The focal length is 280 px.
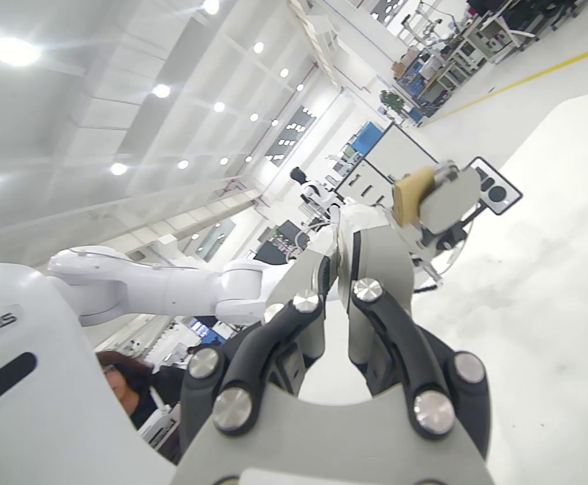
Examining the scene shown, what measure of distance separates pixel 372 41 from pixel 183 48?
345.4 cm

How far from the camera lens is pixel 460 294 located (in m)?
0.41

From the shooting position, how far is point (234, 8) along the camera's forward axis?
3.49m

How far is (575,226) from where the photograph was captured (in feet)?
0.94

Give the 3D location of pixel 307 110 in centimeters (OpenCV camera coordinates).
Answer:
(31.4, -286.0, 574.7)

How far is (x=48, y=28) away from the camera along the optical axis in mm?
2214

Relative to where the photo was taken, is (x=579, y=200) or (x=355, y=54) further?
(x=355, y=54)

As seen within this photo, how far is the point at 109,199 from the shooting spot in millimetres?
4269

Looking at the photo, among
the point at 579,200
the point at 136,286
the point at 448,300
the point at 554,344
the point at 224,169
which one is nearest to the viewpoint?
the point at 554,344

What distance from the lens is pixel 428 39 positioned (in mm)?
5177

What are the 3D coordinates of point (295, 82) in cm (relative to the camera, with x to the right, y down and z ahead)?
(5.6, -347.4, 571.4)

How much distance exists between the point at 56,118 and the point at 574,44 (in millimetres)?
5559

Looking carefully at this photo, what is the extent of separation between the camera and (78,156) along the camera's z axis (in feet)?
10.98

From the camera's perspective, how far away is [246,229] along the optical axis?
594.4 cm

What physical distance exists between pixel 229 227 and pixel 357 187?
398.2 centimetres

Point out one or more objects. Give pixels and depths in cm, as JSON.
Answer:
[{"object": "key", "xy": [338, 255], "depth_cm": 11.0}]

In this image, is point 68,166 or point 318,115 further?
point 318,115

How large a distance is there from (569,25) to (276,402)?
16.979ft
